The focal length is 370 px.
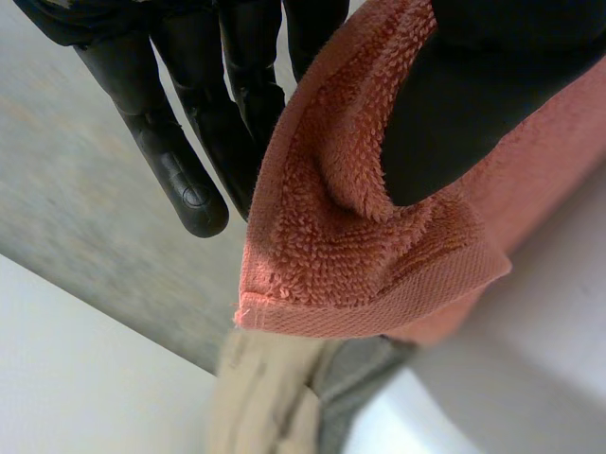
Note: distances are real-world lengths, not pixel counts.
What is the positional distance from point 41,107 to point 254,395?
59.8 cm

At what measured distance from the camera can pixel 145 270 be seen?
2.295 feet

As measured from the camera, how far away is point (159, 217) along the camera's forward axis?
69.1 cm

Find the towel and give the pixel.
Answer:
(378, 256)

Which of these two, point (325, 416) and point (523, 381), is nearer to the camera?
point (523, 381)

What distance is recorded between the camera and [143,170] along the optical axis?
2.211 feet

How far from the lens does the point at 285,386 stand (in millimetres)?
374

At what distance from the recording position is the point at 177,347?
732 mm

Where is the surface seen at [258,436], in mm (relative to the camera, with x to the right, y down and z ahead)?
(-43, 193, 344)

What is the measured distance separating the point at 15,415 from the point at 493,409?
54.2cm

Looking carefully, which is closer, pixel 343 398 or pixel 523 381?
pixel 523 381

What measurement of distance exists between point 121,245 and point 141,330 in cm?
17.0

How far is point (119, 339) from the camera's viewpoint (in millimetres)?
655

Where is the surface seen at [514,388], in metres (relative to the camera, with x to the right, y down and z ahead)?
(0.154, 0.116, 0.270)

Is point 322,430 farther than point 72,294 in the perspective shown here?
No

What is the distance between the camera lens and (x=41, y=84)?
0.621 meters

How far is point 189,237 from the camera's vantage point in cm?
70.9

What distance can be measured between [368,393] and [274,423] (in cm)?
9.6
